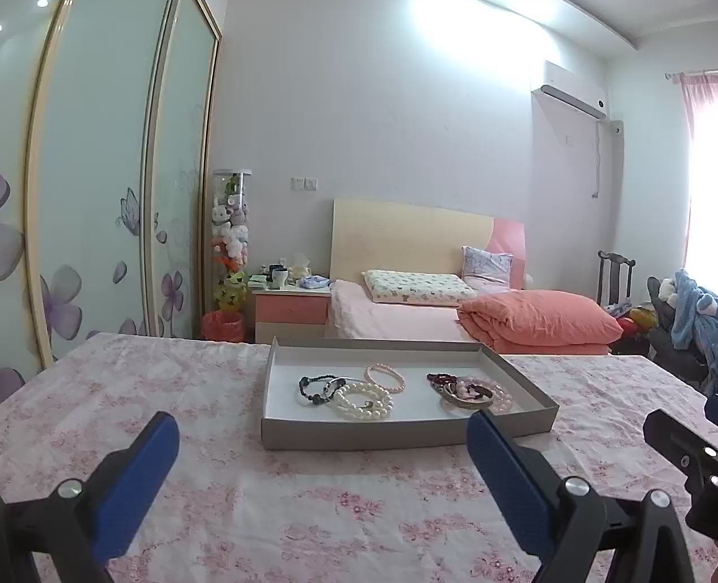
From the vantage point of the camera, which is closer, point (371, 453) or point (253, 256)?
point (371, 453)

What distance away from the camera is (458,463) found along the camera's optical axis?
0.287 metres

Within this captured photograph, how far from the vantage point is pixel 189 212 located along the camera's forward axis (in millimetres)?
1887

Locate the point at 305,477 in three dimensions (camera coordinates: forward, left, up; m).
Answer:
(0.253, 0.041, -0.152)

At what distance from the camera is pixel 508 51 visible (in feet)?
7.148

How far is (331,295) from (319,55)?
167.3 centimetres

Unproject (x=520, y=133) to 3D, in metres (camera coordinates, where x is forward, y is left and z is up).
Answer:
(2.347, -1.297, 1.257)

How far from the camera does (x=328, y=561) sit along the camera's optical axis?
0.567 ft

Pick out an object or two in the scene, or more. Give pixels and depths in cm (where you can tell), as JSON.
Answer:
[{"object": "coiled pearl strand", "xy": [364, 404]}, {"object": "dark bead bracelet", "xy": [314, 392]}, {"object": "tray", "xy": [405, 436], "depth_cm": 29.8}, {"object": "bench", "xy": [269, 544], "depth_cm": 18.0}, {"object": "pink bead bracelet", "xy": [385, 378]}]

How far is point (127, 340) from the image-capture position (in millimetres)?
467

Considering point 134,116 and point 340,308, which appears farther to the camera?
point 340,308

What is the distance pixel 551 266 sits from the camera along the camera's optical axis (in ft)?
8.606

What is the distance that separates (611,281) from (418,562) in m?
2.884

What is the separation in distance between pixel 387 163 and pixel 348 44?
95.0 centimetres

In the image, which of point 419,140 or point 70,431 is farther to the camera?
point 419,140

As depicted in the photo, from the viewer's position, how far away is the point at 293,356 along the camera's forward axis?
467 mm

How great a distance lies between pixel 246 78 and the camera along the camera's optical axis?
1975 millimetres

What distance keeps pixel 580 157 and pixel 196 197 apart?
308.3 centimetres
